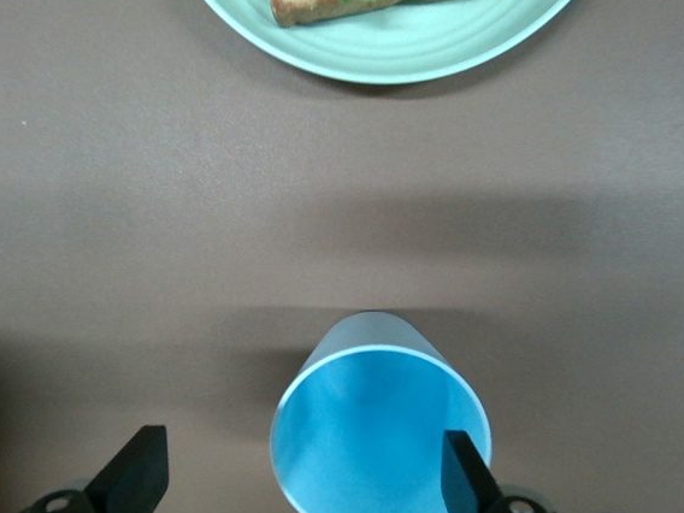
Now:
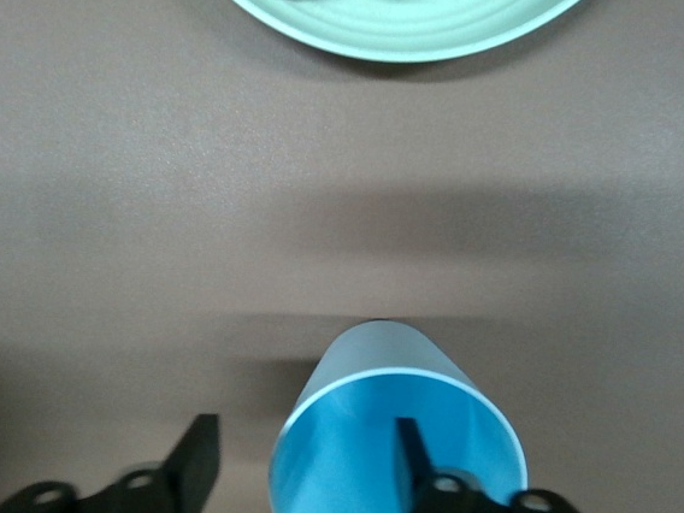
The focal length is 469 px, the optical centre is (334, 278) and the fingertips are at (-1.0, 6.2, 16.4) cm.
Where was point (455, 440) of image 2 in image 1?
[435, 416]
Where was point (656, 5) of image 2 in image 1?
[610, 30]
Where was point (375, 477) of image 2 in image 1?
[365, 451]
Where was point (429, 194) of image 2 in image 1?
[413, 198]
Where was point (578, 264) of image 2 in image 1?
[548, 260]
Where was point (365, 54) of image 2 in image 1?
[353, 77]
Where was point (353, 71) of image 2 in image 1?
[344, 90]
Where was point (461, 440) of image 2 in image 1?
[440, 416]
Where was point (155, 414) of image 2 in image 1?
[169, 399]
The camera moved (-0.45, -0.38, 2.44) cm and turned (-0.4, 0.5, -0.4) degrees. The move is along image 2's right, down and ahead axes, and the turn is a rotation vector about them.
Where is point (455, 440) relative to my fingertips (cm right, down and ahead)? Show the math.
Same point in image 1: (435, 416)
Lens distortion: small
With the camera's turn undone = (435, 416) rotated by (0.4, -0.5, 0.4) degrees = (430, 413)
Shift in y = 413 − 440 = -27 px
Pixels from centre = 413 − 278 = 135 px
Depth = (focal length × move down − pixels from centre × move ahead) ÷ shift = (469 × (-0.38) − 135 × 2.44) ÷ (-27) = (-178.22 − 329.4) ÷ (-27) = -507.62 ÷ (-27) = 18.8 cm
Right of the camera = (x − centre x) × depth ÷ focal length = (455 − 334) × 18.8 ÷ 469 = 4.9 cm
Down from the camera = (y − centre y) × depth ÷ focal length = (440 − 278) × 18.8 ÷ 469 = 6.5 cm
From the fingertips = (right, down, depth) − fingertips = (4.9, 6.5, 18.8) − (-1.0, 6.2, 16.4) = (5.9, 0.3, 2.4) cm
Between the fingers? no
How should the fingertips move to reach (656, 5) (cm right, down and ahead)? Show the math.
Same point in image 1: (610, 30)
Lens distortion: small
With the camera's turn undone = (610, 30) rotated by (0.4, -0.5, 0.4) degrees = (607, 29)
Shift in x = 607 − 656 = -49 px
Pixels from centre = 607 − 334 = 273 px
Depth = (focal length × move right − pixels from centre × move ahead) ÷ shift = (469 × (-0.45) − 273 × 2.44) ÷ (-49) = (-211.05 − 666.12) ÷ (-49) = -877.17 ÷ (-49) = 17.9 cm
Right of the camera = (x − centre x) × depth ÷ focal length = (656 − 334) × 17.9 ÷ 469 = 12.3 cm
Down from the camera = (y − centre y) × depth ÷ focal length = (5 − 278) × 17.9 ÷ 469 = -10.4 cm
From the fingertips = (right, down, depth) − fingertips = (12.3, -10.4, 17.9) − (-1.0, 6.2, 16.4) = (13.3, -16.6, 1.5) cm
Between the fingers? no
